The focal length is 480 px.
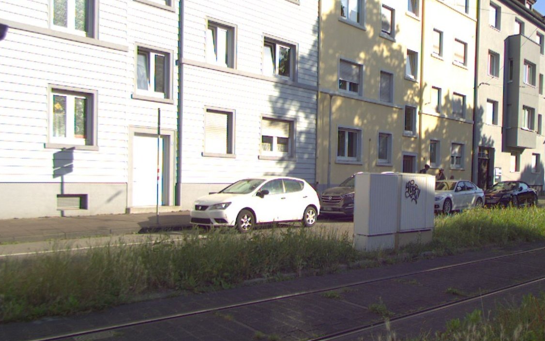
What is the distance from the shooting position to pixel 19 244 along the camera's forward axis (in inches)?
399

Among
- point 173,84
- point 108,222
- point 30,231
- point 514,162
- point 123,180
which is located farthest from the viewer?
point 514,162

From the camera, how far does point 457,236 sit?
10.0 metres

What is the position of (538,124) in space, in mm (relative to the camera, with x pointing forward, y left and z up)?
(34152, -19901, 3339)

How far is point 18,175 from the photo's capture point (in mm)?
13107

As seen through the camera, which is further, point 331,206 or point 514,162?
point 514,162

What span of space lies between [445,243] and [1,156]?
1095cm

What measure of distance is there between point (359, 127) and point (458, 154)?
1048 centimetres

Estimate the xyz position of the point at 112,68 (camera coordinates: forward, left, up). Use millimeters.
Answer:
(14632, 4604, 2843)

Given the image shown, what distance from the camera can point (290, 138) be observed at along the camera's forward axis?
19494mm

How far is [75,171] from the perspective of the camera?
1399 centimetres

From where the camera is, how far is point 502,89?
31.8m

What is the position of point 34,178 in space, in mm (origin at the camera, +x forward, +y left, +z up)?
(13346, 6199, -233)

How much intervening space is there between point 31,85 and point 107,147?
2.43 metres

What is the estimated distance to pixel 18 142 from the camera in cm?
1311

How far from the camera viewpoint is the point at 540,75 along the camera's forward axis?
34151 mm

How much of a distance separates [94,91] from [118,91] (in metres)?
0.67

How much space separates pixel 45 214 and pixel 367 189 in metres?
9.25

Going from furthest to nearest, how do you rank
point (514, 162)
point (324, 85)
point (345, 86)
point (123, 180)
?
point (514, 162) → point (345, 86) → point (324, 85) → point (123, 180)

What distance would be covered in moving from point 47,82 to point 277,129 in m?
8.22

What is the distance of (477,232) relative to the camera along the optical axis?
33.9 ft

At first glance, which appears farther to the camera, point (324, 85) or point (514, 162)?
point (514, 162)

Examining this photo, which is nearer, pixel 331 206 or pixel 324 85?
pixel 331 206
